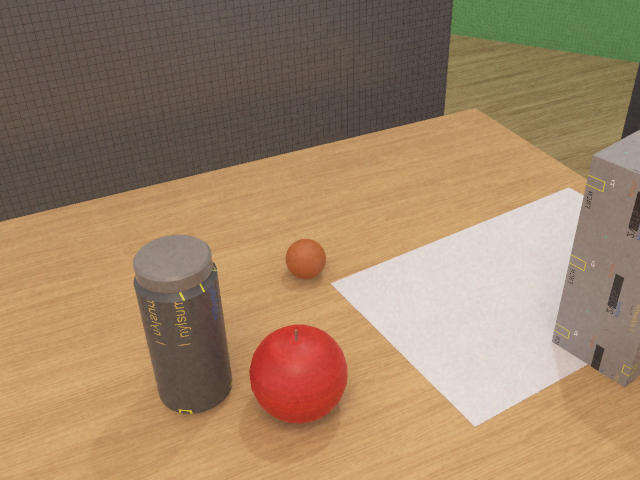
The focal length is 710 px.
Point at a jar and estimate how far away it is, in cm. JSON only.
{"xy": [183, 322], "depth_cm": 54.1}
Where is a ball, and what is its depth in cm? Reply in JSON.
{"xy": [305, 258], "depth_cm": 72.6}
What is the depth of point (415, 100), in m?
1.158
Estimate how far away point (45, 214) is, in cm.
87.3
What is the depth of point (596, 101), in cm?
301.0
